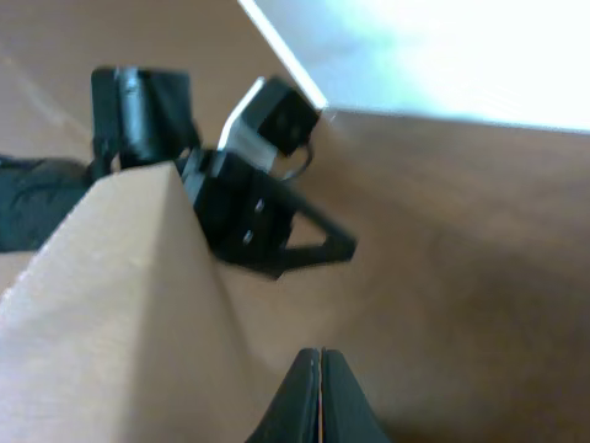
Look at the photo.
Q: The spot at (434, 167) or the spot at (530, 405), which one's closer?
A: the spot at (530, 405)
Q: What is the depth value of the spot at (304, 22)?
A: 73.1cm
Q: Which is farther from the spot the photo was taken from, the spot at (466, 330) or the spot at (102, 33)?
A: the spot at (102, 33)
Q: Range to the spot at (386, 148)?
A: 57.0cm
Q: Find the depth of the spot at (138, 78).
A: 28.5cm
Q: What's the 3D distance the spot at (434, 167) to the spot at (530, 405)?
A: 29.1cm
